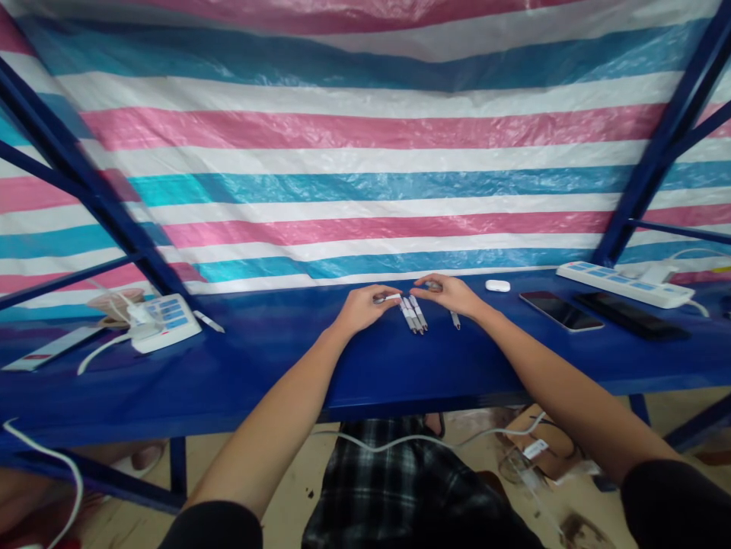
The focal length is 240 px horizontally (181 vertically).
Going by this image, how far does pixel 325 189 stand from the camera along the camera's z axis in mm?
552

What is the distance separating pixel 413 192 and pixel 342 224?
19.8 centimetres

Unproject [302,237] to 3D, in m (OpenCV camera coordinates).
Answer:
(-0.149, -0.119, 0.596)

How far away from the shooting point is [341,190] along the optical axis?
55.0cm

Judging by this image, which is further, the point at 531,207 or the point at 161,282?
the point at 161,282

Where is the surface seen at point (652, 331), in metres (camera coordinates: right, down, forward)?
(0.745, 0.197, 0.552)

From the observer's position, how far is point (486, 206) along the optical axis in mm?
589

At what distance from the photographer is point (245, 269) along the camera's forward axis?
0.686 m

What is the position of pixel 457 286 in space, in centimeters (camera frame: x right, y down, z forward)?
(16.1, 2.7, 40.3)

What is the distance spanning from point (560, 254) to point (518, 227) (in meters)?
0.179

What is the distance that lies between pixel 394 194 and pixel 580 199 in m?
0.458

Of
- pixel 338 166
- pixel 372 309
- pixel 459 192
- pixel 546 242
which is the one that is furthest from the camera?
pixel 546 242

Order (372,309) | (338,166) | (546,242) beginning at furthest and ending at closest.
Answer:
(546,242)
(338,166)
(372,309)

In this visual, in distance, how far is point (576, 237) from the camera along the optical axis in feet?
1.970

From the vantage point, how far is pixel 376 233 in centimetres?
63.3

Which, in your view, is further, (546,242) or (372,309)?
(546,242)

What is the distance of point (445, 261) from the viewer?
666mm

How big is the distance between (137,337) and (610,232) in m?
1.085

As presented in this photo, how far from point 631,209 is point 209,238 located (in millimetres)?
1022

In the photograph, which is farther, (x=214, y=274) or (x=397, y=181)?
(x=214, y=274)

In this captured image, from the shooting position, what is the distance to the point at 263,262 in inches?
26.35

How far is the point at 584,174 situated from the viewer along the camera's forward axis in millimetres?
502

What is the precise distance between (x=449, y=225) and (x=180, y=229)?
65.4 centimetres
